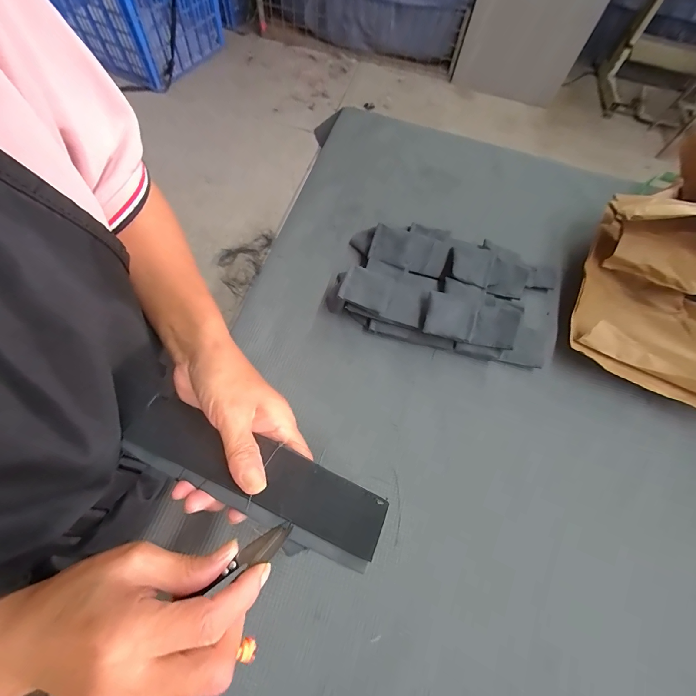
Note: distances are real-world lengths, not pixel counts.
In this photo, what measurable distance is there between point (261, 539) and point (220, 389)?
94 mm

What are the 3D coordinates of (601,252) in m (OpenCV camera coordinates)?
(0.324, -0.122, 0.437)

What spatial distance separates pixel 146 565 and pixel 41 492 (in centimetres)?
7.2

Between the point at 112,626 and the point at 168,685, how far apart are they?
0.035m

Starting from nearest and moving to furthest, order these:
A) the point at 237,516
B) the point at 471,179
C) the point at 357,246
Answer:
the point at 237,516 < the point at 357,246 < the point at 471,179

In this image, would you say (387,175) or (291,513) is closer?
(291,513)

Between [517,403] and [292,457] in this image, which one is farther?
[517,403]

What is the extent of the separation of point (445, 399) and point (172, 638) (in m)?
0.313

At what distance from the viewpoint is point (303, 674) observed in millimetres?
263

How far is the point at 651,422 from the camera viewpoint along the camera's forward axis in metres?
0.349

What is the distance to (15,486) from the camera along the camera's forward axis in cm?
17.4

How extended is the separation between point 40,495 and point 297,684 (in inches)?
9.03

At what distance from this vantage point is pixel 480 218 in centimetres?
53.6

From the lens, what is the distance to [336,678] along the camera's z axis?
266mm

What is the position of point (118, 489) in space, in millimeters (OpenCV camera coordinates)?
(-181, 112, 271)

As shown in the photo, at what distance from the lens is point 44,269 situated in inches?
6.31

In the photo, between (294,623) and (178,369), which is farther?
(294,623)

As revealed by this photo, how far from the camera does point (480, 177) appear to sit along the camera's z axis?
52.7 cm

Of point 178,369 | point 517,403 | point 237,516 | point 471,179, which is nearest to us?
point 237,516

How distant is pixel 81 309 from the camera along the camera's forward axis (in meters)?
0.177

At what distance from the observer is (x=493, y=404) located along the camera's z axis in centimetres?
38.3

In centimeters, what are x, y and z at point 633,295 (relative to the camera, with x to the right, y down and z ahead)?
(36.8, -6.7, 44.2)

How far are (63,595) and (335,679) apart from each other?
212 mm
